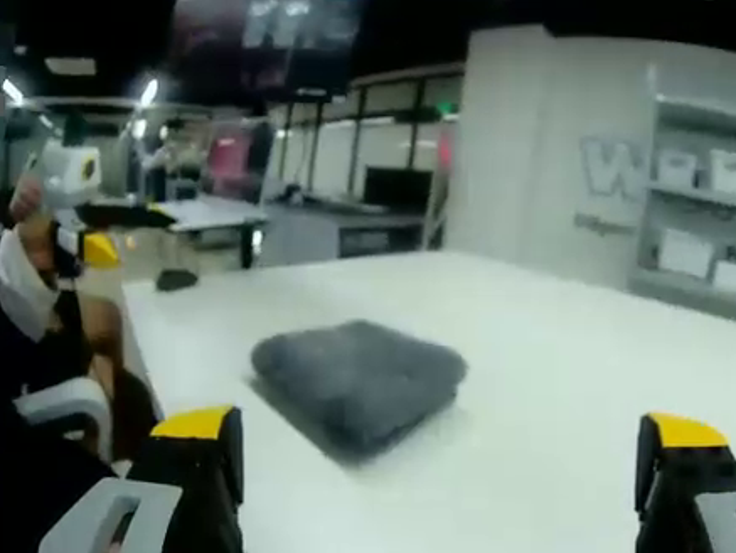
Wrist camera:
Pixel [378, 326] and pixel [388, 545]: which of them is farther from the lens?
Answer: Pixel [378, 326].
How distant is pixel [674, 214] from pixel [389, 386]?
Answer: 294.0 centimeters.
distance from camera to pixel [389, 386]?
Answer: 34.2 centimeters.
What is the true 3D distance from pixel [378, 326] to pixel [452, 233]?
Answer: 308.5 centimeters.
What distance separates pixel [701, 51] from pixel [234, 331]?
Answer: 362.9 centimeters.
